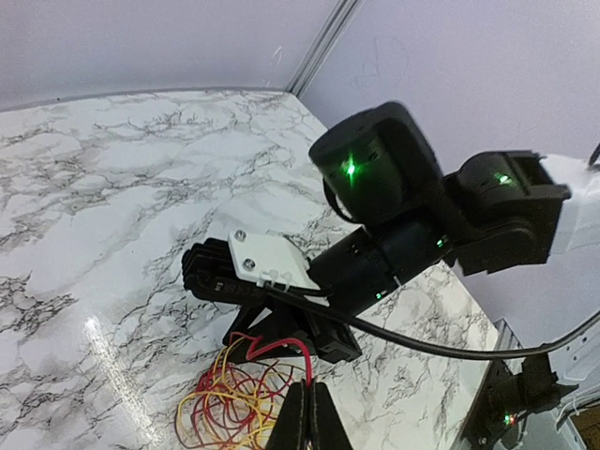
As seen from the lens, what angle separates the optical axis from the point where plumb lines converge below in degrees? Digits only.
49
